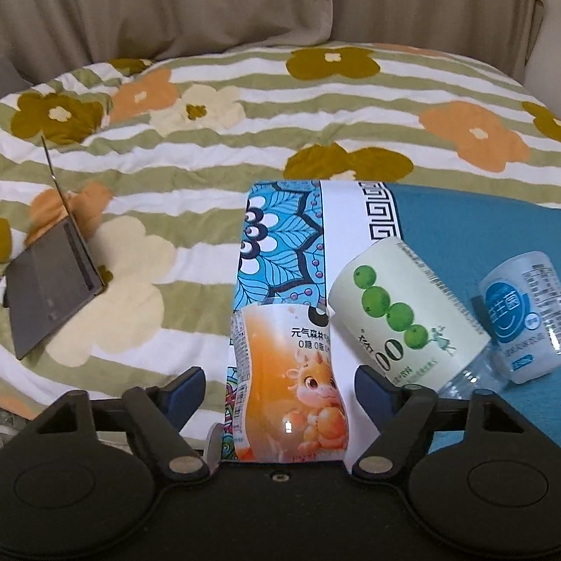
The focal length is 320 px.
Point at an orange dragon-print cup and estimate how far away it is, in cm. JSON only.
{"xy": [288, 415], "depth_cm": 14.1}
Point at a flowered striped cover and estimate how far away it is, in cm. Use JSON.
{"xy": [159, 150], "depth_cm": 61.8}
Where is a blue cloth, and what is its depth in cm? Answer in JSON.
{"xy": [463, 234], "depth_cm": 24.6}
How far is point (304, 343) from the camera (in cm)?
16.0
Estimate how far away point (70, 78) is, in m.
0.770
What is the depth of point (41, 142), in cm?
61.4
